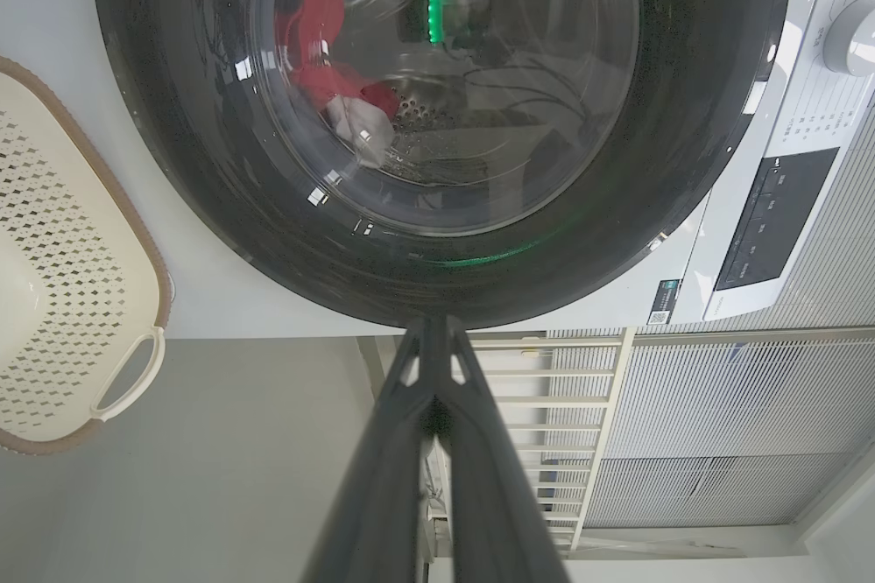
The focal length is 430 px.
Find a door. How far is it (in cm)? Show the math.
Position in the image: (224, 198)
Edges: (144, 140), (732, 140)
Span in the image = 732 − 144 = 588 px
Actual span ≈ 46.4 cm
Distance = focal length × actual span ÷ span in the image = 430 × 46.4 ÷ 588 = 33.9 cm
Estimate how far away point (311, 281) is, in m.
0.413
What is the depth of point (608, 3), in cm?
32.6
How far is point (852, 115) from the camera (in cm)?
35.1
